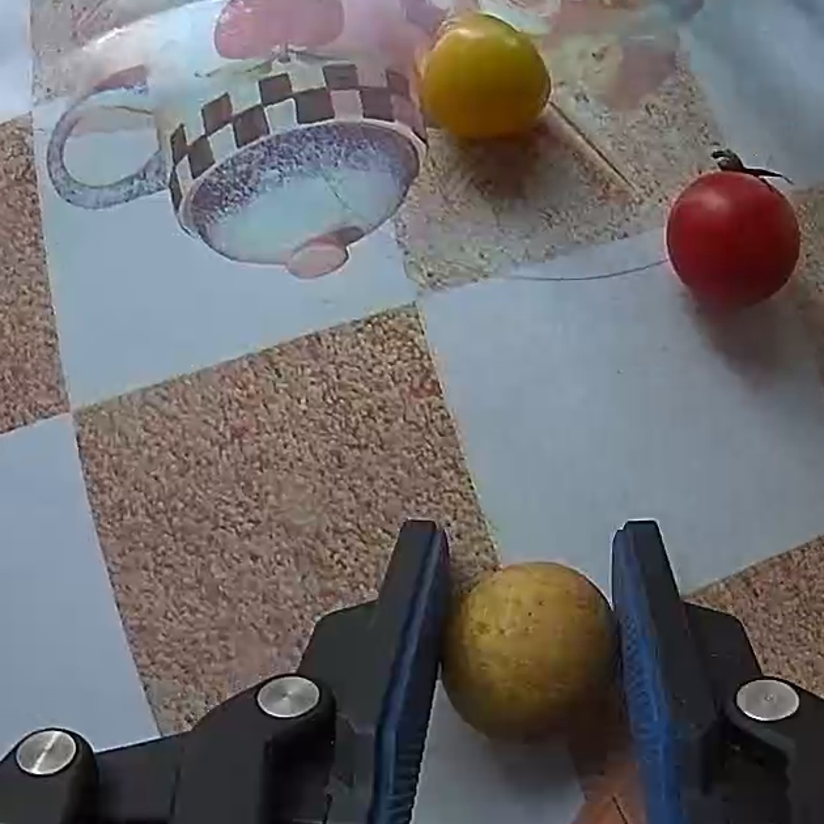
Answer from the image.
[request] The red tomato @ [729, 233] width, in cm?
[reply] 2.4 cm
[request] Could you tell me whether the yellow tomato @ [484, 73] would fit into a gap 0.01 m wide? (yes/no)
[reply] No
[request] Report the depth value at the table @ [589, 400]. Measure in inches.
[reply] 5.4 in
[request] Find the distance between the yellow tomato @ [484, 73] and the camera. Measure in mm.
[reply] 132 mm
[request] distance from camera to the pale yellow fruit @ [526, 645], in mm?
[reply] 102 mm
